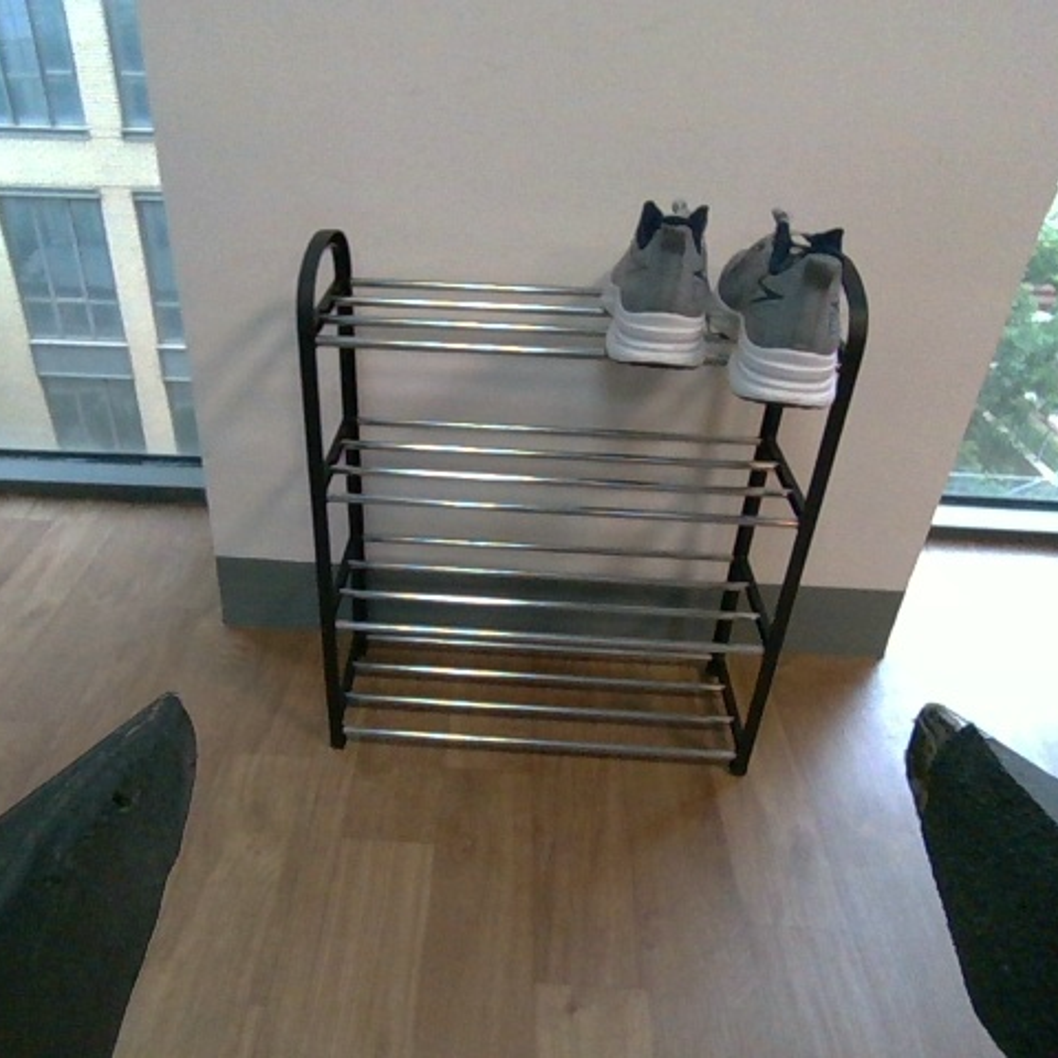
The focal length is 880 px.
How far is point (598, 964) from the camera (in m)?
0.780
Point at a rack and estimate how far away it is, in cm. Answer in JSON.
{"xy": [488, 627], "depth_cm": 110.6}
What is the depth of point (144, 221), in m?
1.298
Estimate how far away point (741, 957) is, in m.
0.786
